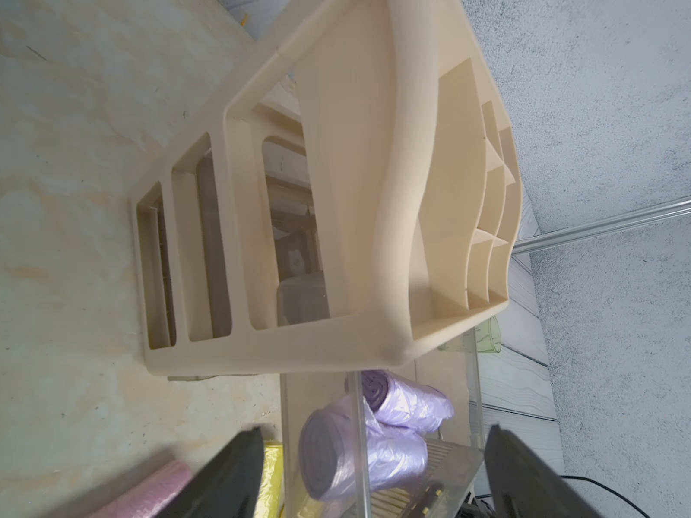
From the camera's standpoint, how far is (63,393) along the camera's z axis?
22.0cm

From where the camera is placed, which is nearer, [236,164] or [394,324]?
[394,324]

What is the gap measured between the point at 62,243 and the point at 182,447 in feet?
0.60

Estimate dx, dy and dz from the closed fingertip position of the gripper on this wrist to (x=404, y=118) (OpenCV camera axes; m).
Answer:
(0.014, -0.101, 0.010)

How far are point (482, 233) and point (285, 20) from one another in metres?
0.16

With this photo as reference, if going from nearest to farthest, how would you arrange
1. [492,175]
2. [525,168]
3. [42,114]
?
[492,175] → [42,114] → [525,168]

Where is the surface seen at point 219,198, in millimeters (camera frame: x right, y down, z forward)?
(-72, -32, 175)

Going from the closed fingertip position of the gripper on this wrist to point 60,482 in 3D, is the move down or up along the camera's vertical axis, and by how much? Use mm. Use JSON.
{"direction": "down", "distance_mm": 88}

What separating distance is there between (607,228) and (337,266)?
92.7 cm

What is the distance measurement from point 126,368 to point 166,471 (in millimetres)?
83

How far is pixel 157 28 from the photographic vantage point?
0.34 m

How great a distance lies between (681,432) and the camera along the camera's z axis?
544 millimetres

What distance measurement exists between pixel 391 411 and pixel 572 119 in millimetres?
609

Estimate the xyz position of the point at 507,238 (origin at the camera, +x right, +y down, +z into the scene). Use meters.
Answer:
(0.143, -0.016, 0.245)

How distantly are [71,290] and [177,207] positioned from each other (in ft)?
0.35

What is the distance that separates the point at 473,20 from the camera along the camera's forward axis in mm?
410

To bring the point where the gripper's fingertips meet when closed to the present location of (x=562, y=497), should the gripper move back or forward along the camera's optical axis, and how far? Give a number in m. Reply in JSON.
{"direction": "back", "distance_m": 0.034}

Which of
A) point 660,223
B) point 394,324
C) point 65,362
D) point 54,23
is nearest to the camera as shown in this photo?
point 394,324

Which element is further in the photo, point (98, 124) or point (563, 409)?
point (563, 409)

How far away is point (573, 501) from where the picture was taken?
0.186 feet

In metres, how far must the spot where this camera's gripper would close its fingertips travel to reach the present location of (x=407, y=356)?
0.03

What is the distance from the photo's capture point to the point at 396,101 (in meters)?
0.10

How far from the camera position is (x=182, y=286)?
0.21m

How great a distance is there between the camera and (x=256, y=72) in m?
0.15

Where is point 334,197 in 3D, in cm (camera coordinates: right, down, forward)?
(-0.4, -2.5, 13.1)

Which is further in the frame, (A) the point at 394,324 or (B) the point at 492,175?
(B) the point at 492,175

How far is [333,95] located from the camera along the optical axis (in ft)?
0.43
